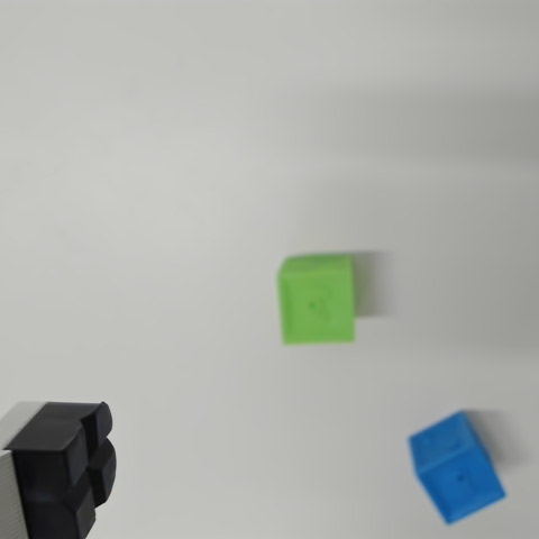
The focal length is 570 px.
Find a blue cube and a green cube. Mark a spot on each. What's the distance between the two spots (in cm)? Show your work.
Blue cube: pixel (457, 467), depth ≈ 44.1 cm
Green cube: pixel (317, 299), depth ≈ 41.3 cm
Offset in the image plane ≈ 16.9 cm
Depth offset = 44.1 − 41.3 = 2.8 cm
Total distance = √(offset in the image plane² + depth offset²) = √(16.9² + 2.8²) = 17.1 cm
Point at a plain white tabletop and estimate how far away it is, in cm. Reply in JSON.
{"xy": [151, 168], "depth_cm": 43.9}
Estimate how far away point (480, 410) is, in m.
0.486
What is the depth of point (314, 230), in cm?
45.0
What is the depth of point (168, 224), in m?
0.450
